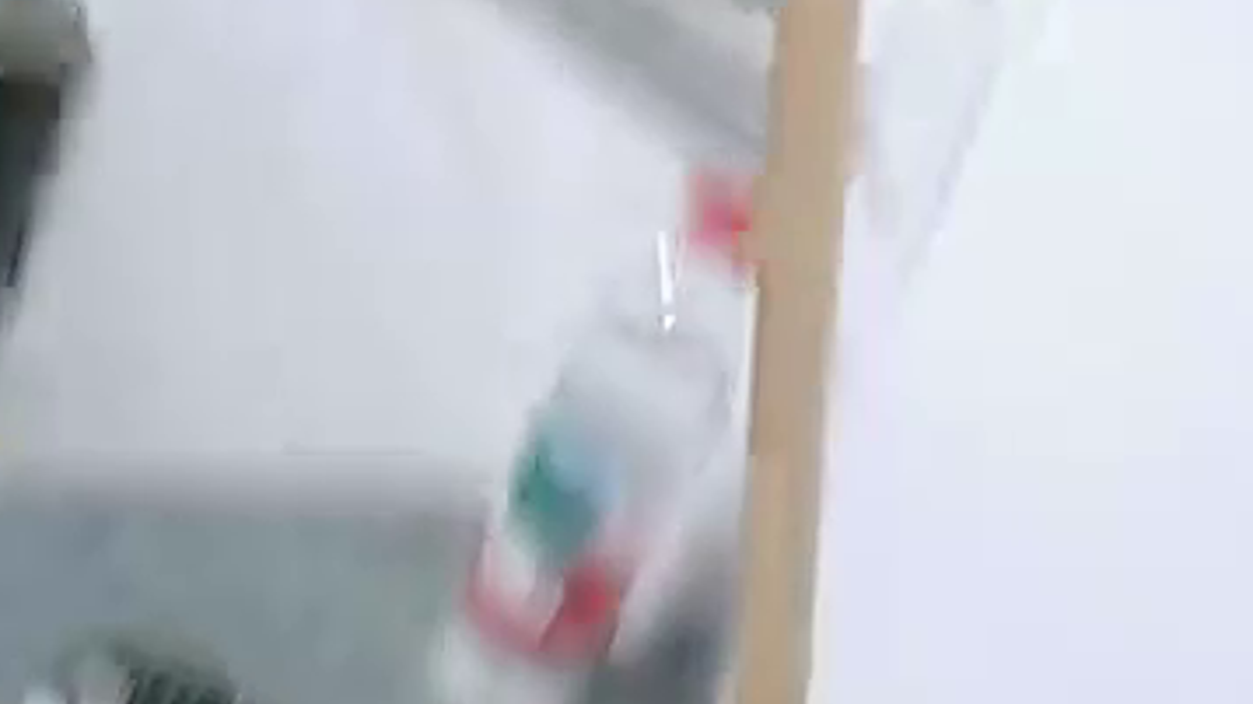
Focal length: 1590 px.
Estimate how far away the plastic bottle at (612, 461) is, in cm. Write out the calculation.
Real size ~ 6.4 cm
Opposite edges: (532, 422), (685, 498)
Apparent size = sqrt((685 - 532)**2 + (498 - 422)**2) = 171 px
Depth = focal length * real size / apparent size = 1590 * 6.4 / 171 = 59.5 cm
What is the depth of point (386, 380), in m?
0.787
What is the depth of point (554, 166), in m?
0.714
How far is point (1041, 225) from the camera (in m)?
0.560
